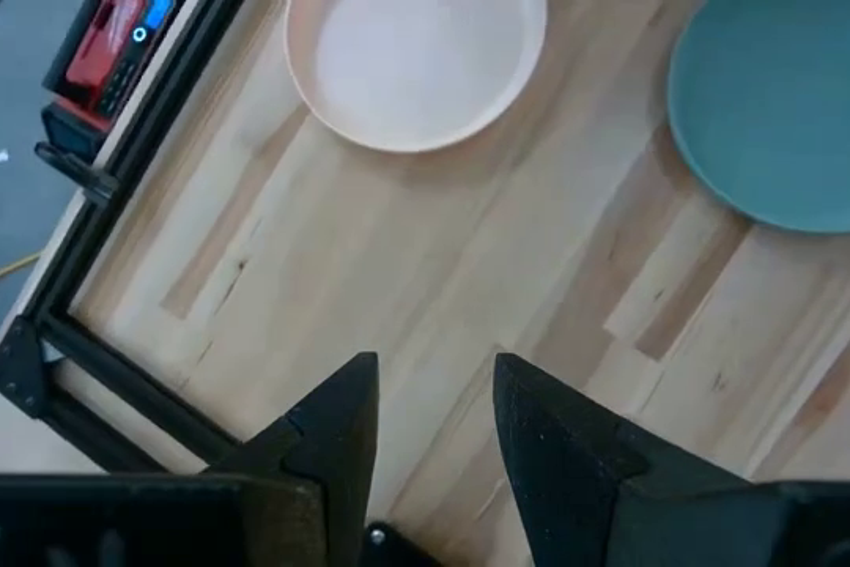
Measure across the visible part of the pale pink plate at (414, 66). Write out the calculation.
Actual size ≈ 17.0 cm
Edge pixels: (293, 76), (529, 76)
Apparent size = 529 - 293 = 236 px
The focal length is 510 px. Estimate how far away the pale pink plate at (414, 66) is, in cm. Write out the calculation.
Depth = focal length * actual size / apparent size = 510 * 17.0 / 236 = 36.7 cm
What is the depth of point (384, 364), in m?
0.378
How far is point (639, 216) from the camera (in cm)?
35.0
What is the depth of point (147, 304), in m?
0.409
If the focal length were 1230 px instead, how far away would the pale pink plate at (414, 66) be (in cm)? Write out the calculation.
Depth = focal length * actual size / apparent size = 1230 * 17.0 / 236 = 88.6 cm
